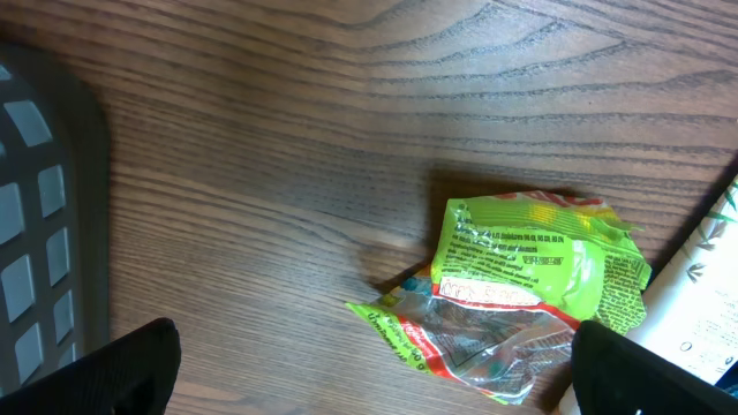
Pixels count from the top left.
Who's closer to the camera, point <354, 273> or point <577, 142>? Point <577, 142>.
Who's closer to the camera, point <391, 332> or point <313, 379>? Point <391, 332>.
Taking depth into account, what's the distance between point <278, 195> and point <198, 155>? 49 mm.
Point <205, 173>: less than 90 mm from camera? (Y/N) N.
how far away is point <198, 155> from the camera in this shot 208 mm.
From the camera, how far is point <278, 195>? 214 mm.
